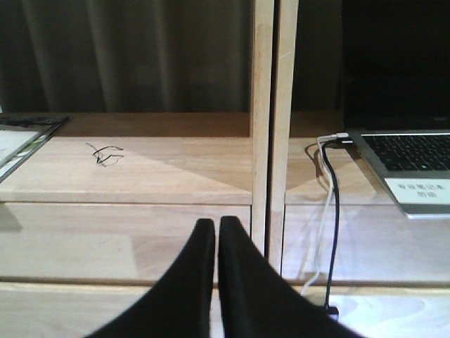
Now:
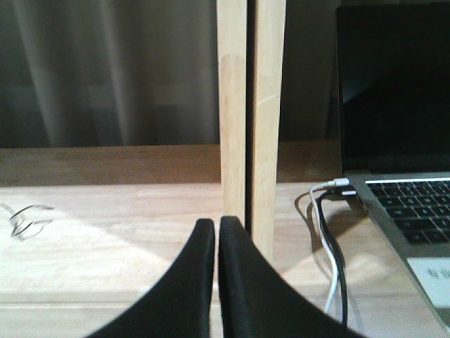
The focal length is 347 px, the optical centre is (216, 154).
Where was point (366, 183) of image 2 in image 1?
[361, 135]
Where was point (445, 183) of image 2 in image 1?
[424, 136]
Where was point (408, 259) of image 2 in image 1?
[385, 178]
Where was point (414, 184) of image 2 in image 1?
[399, 137]
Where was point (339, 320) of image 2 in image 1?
[332, 214]
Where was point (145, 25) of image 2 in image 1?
[188, 15]
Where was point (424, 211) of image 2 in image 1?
[403, 153]
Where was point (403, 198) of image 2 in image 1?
[388, 145]
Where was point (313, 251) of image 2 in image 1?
[317, 176]
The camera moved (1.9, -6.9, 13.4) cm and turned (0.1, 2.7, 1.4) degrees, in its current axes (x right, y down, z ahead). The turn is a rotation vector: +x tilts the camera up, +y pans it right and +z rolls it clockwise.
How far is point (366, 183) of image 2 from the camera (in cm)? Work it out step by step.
Same point in image 1: (361, 135)
Lens distortion: small
Without the rotation = (361, 135) rotated by (-0.1, -2.7, -1.4) degrees = (342, 133)
Parallax in y = 133 - 183 = -50 px
Pixels from centre = 133 - 154 = -21 px
Depth = (focal length * move down - pixels from centre * move ahead) / parallax = (347 * (-6.9) - (-21) * 13.4) / (-50) = (-2394.3 - (-281.4)) / (-50) = -2112.9 / (-50) = 42.3 cm
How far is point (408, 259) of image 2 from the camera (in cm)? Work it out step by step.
Same point in image 1: (385, 178)
Lens distortion: small
Without the rotation = (385, 178) rotated by (-0.1, -2.7, -1.4) degrees = (366, 174)
Parallax in y = 174 - 259 = -85 px
Pixels from centre = 174 - 154 = 20 px
Depth = (focal length * move down - pixels from centre * move ahead) / parallax = (347 * (-6.9) - 20 * 13.4) / (-85) = (-2394.3 - 268) / (-85) = -2662.3 / (-85) = 31.3 cm
